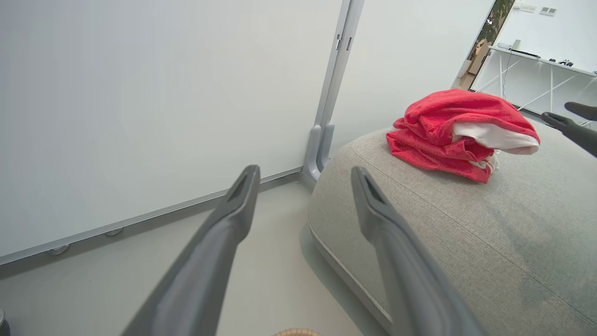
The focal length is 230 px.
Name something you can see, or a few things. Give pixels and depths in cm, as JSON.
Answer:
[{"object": "grey post", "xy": [327, 115], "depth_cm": 76.0}, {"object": "clothing", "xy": [453, 126], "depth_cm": 32.8}]

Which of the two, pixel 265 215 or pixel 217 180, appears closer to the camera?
pixel 217 180

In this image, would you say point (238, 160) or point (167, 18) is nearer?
point (167, 18)

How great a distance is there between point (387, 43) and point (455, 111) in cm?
53.0

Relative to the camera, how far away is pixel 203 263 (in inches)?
2.40

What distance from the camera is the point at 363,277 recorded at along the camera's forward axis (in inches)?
16.62

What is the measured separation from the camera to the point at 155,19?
0.357 m

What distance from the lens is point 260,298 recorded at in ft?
1.600

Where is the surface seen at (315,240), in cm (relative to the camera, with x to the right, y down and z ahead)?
(3.8, 18.6, 52.7)

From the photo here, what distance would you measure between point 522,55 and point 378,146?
3.877 m

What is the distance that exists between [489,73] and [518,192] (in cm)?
397.2

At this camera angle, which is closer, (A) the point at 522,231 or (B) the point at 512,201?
(A) the point at 522,231

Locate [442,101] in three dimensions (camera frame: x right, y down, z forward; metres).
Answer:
(0.222, -0.091, 0.349)

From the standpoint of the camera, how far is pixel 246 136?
59.7 cm

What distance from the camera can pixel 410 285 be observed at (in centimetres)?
5.8

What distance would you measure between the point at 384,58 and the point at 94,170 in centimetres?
86.1

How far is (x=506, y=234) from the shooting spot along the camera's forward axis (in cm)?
29.2

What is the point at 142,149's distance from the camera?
1.477 feet
